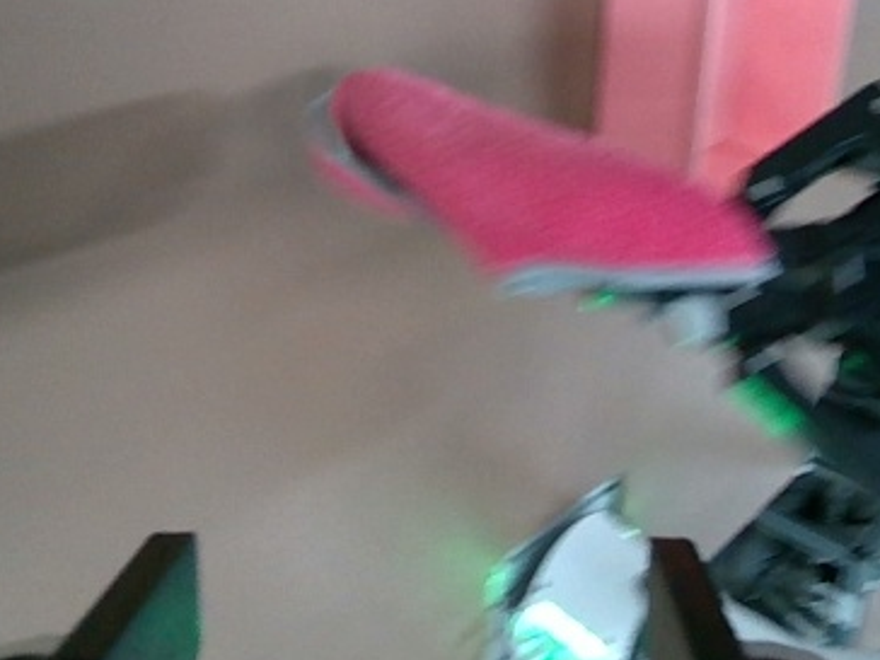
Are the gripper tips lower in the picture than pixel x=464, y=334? yes
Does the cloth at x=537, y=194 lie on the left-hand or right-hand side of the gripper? right
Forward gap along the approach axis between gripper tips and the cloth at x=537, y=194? 0.170 m
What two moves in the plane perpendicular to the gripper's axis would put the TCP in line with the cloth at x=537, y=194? right by 0.029 m; up by 0.055 m
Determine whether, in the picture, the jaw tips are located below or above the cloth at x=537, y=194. below
